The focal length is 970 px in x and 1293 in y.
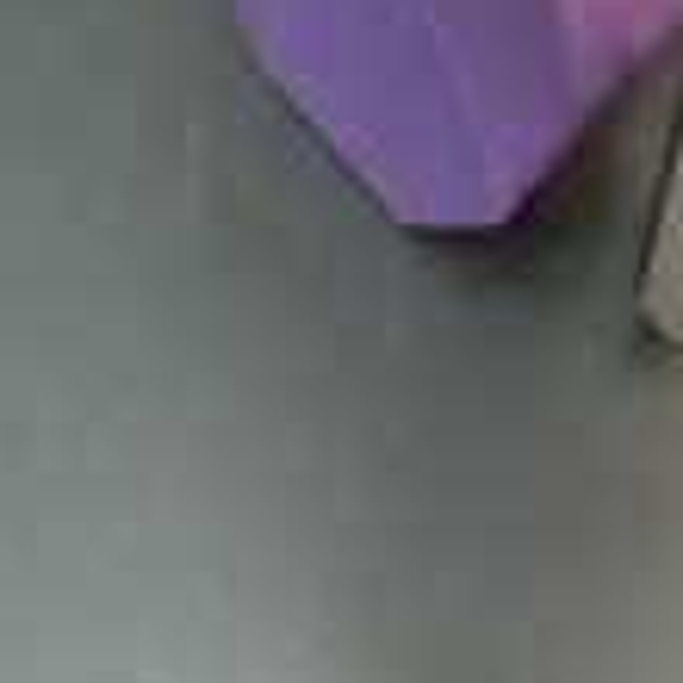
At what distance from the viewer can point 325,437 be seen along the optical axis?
13.0 centimetres

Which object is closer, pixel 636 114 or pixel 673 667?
pixel 673 667

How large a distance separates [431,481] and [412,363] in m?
0.013

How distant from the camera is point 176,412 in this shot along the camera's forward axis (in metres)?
0.133

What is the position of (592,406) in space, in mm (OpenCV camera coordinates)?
(34, 6, 129)

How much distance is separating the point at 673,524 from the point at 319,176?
0.205 feet

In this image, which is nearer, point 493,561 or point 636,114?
point 493,561

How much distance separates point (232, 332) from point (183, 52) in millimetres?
41

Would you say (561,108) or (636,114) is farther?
(636,114)

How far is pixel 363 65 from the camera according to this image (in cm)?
12.6

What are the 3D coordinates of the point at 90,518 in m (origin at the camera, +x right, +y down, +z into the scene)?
(-0.032, 0.017, 0.128)

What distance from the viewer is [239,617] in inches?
4.79

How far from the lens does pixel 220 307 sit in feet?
0.454

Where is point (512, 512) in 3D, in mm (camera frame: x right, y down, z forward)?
(22, 16, 124)

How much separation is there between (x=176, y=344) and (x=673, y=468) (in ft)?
0.223

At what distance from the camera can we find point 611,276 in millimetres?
136

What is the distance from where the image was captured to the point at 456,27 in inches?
4.36

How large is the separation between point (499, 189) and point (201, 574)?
0.168 ft

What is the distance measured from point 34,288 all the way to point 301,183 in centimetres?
4.0

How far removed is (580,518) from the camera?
0.123 m

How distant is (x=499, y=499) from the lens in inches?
4.91
